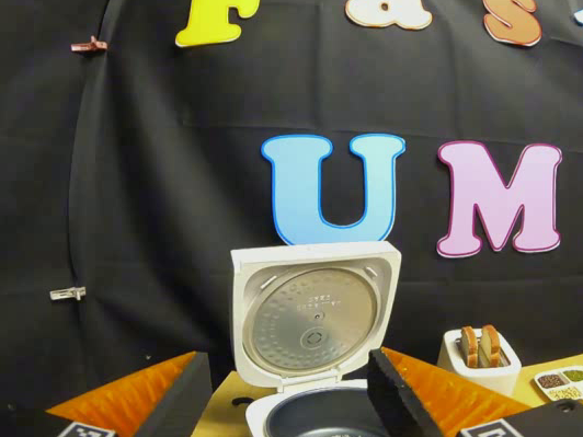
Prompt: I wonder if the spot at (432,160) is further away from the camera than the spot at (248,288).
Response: yes

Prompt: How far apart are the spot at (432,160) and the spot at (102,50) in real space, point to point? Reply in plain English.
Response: Around 95.8 cm, point to point.

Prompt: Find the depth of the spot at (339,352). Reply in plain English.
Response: The camera is 49.8 cm from the spot at (339,352).

